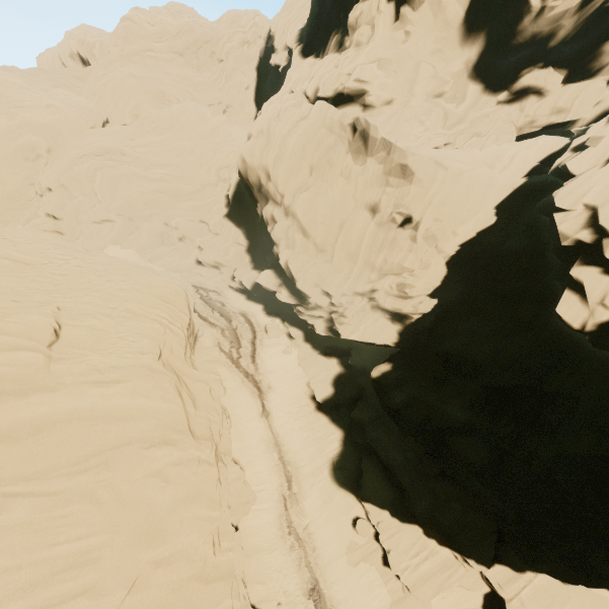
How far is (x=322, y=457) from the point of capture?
74.7 ft

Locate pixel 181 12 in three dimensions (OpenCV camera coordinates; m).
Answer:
(-19.78, -47.21, 52.02)

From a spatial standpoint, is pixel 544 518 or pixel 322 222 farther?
pixel 322 222

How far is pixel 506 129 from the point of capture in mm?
25143

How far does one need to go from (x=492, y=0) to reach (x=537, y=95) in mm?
7684

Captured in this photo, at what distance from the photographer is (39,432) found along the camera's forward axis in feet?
34.3

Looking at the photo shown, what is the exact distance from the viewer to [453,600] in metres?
18.0

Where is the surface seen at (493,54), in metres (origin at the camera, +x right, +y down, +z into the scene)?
(13.78, -18.20, 23.23)

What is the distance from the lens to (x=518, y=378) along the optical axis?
14.9 meters

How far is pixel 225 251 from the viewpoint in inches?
1261

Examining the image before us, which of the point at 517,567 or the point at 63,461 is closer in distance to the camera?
the point at 63,461

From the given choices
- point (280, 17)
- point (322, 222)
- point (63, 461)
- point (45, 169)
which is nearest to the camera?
point (63, 461)

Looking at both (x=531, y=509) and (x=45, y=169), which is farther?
(x=45, y=169)

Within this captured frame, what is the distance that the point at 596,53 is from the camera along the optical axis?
21.7 meters

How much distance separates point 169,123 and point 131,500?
3968 centimetres

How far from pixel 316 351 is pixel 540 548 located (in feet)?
60.1

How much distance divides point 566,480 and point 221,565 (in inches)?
535

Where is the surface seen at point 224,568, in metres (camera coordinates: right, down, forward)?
(-3.17, 10.50, 13.03)

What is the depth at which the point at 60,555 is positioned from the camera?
30.2 ft

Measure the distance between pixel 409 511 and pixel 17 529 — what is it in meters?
19.2

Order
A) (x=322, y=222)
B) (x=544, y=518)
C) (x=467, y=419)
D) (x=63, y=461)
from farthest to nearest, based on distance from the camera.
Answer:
(x=322, y=222)
(x=467, y=419)
(x=544, y=518)
(x=63, y=461)

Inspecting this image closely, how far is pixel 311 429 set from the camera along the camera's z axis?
2426 centimetres

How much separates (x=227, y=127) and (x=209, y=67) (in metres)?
16.8
